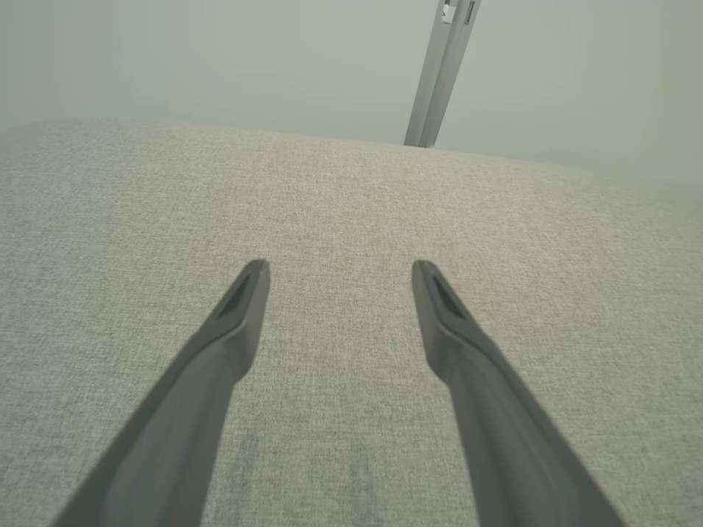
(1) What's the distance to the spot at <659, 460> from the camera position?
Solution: 17.4 centimetres
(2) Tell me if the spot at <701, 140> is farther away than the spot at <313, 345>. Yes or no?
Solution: yes
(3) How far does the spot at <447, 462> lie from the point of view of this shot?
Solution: 15.7 centimetres
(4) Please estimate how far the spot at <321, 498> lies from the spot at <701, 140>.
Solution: 100.6 centimetres
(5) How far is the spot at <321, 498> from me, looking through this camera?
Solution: 13.9 centimetres
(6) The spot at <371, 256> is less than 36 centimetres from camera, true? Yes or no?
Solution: yes
